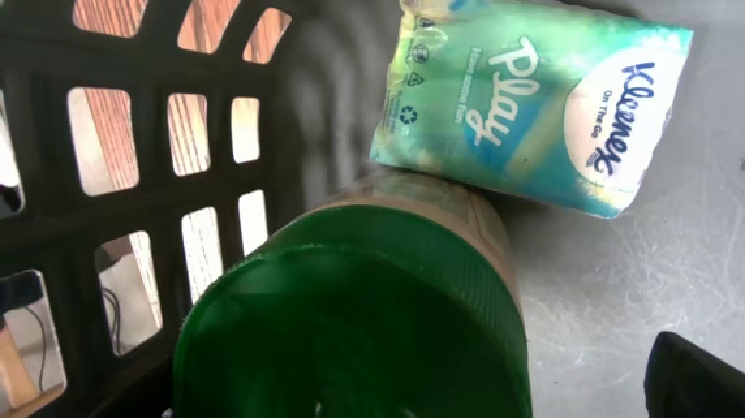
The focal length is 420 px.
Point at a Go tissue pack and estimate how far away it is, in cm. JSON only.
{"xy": [534, 78], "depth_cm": 10.8}
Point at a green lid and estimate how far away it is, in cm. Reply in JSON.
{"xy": [352, 344], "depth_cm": 6.9}
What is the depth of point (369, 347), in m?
0.069
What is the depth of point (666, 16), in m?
0.124
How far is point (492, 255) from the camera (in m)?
0.093
